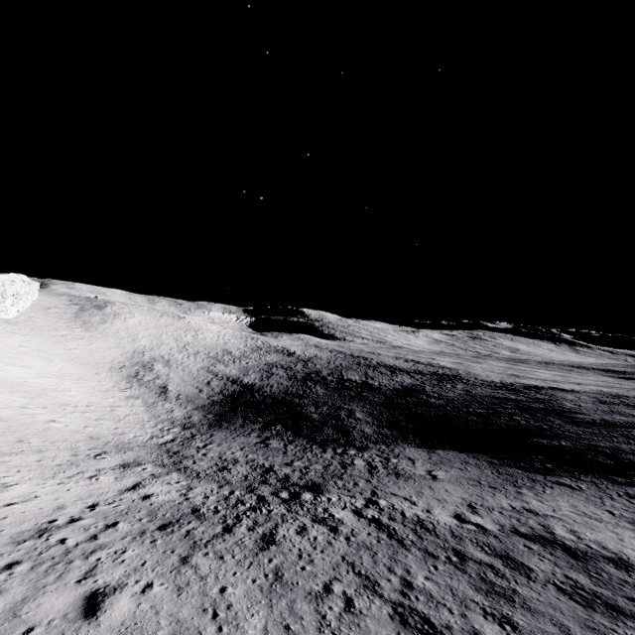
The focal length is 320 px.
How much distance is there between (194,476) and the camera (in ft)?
74.5

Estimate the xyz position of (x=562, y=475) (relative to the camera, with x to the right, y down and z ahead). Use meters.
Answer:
(17.33, 11.21, 22.50)

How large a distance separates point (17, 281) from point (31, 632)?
6919 cm

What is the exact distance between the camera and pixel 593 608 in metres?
9.29

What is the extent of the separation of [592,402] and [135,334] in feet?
281

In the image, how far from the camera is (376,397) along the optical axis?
5416 centimetres

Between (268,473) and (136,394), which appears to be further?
(136,394)

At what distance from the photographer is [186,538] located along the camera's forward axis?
42.2ft

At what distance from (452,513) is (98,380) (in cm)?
5411

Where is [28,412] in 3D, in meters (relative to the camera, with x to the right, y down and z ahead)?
(-28.48, 9.33, 31.27)

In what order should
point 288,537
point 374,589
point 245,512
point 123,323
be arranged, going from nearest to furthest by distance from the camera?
point 374,589 < point 288,537 < point 245,512 < point 123,323

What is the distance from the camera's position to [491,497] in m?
19.0

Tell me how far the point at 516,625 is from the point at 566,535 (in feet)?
26.5

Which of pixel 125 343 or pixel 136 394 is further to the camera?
pixel 125 343

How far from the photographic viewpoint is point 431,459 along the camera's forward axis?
2816cm

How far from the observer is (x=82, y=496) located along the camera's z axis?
16.6m

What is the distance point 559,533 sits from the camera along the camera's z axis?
14.3 m

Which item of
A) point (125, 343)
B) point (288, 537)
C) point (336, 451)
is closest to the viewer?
point (288, 537)

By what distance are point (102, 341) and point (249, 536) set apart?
64.9 meters

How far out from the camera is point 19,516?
13.3m

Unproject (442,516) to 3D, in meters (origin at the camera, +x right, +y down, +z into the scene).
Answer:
(6.38, 10.19, 16.27)

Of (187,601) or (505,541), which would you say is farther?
(505,541)

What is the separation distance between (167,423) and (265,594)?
38.3 metres
